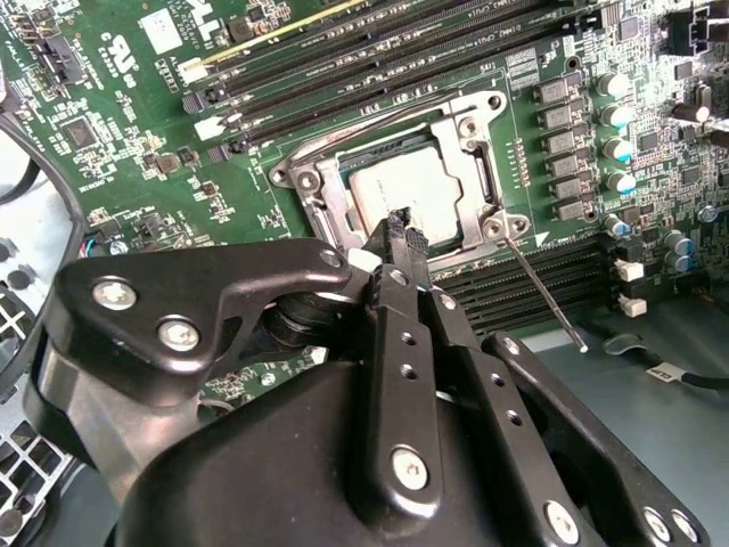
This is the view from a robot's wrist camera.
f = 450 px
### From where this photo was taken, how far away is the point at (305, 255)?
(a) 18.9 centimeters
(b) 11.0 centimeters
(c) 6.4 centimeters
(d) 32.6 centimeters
b

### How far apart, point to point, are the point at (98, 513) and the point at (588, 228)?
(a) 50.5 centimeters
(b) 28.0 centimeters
b

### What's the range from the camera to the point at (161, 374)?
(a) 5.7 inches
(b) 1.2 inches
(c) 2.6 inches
c

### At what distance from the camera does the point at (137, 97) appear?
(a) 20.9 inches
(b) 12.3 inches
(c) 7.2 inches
c

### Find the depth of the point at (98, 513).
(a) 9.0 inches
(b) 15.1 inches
a

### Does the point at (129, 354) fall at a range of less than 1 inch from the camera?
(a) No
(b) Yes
a

